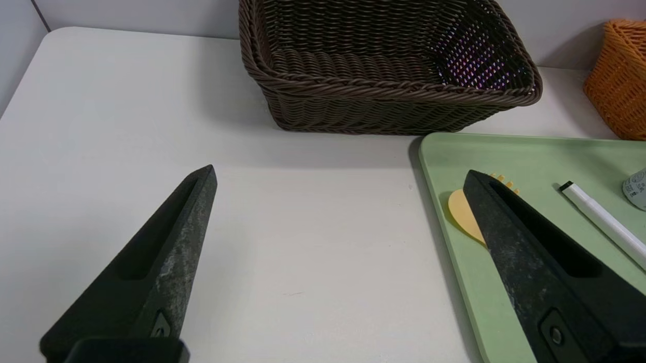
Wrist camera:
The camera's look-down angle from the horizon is 54 degrees.
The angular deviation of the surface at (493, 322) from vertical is 90 degrees.
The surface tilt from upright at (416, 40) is 8 degrees.
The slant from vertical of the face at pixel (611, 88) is 17 degrees.
